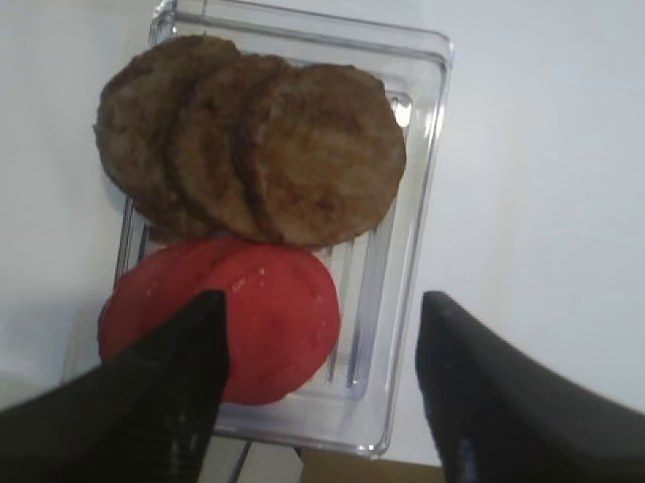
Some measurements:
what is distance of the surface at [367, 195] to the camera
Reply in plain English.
The depth of the surface at [367, 195] is 24.3 cm.
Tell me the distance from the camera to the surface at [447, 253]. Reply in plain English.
In camera coordinates, the surface at [447, 253] has a depth of 27.2 cm.
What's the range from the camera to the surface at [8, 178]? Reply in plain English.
The photo places the surface at [8, 178] at a depth of 26.6 cm.
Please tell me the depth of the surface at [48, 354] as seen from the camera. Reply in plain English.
Looking through the camera, the surface at [48, 354] is about 26.7 cm away.
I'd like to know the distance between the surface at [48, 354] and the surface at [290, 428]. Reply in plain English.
As the crow flies, the surface at [48, 354] to the surface at [290, 428] is 13.7 cm.
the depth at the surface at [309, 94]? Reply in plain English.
In this image, the depth of the surface at [309, 94] is roughly 22.0 cm.
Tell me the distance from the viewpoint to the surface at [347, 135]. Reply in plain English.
The surface at [347, 135] lies at roughly 23.5 cm from the camera.
